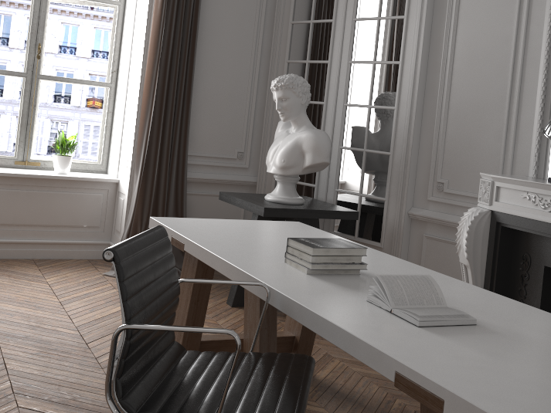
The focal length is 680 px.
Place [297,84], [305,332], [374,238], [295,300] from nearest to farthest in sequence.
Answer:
[295,300] < [305,332] < [297,84] < [374,238]

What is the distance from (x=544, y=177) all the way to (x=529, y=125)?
0.36 meters

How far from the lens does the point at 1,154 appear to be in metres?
8.36

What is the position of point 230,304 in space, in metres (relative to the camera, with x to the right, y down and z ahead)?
(-0.31, 0.68, 4.90)

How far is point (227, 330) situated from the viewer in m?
1.81

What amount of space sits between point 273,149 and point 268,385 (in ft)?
9.72

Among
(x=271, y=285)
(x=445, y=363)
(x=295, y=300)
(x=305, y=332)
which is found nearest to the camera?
(x=445, y=363)

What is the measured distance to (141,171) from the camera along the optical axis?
17.7 ft

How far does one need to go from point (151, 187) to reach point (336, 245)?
3.00 m

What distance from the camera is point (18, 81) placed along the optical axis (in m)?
8.29

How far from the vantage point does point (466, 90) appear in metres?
4.56

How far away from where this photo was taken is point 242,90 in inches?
231

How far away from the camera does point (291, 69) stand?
5.68 metres

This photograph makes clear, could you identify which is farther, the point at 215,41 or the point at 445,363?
the point at 215,41

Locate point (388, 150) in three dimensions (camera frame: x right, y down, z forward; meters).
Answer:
(0.82, -0.41, 4.97)

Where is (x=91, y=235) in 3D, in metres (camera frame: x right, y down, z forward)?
(-1.55, 0.24, 5.81)

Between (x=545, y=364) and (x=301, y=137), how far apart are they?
303 centimetres

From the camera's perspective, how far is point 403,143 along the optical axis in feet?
15.9

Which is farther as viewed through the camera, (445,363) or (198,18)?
(198,18)

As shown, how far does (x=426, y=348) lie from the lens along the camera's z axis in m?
1.90

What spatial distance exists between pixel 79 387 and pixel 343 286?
1469 millimetres

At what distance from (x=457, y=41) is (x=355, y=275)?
2527 mm

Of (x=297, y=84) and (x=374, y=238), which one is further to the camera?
(x=374, y=238)
